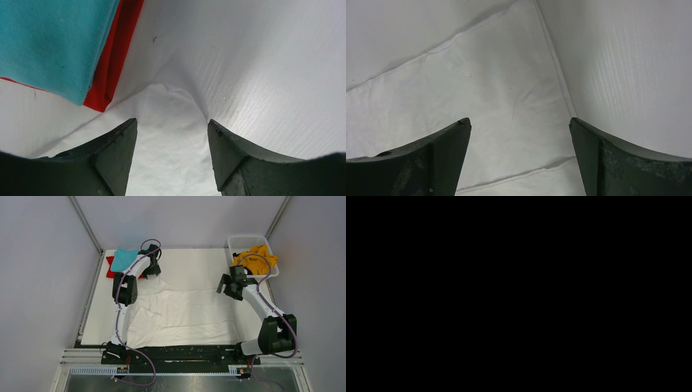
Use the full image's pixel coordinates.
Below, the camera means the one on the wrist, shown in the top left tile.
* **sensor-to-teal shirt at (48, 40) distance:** 0.084 metres.
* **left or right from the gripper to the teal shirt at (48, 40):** Left.
